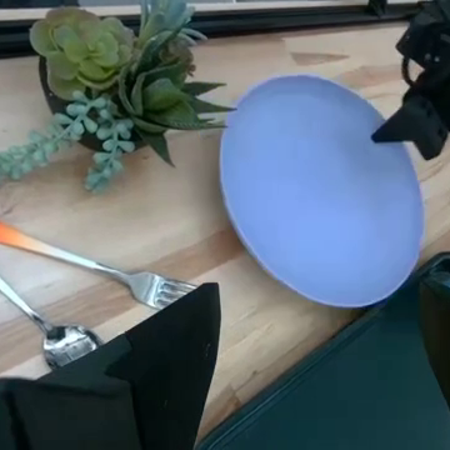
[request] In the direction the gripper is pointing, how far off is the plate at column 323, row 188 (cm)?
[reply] about 34.6 centimetres
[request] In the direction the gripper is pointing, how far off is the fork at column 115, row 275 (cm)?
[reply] about 18.7 centimetres
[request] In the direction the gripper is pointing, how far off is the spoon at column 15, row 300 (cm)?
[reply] about 14.7 centimetres
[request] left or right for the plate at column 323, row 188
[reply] right
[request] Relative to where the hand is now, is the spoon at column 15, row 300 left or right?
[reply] left
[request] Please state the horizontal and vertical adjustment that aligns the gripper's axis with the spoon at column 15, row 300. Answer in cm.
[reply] left: 19.4 centimetres, then down: 8.5 centimetres
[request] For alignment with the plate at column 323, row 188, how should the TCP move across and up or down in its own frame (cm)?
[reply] right: 3.5 centimetres, then down: 5.6 centimetres
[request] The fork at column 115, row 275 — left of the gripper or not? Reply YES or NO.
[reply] YES
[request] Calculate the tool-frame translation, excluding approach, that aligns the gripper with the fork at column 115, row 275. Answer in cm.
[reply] left: 14.0 centimetres, then down: 8.6 centimetres
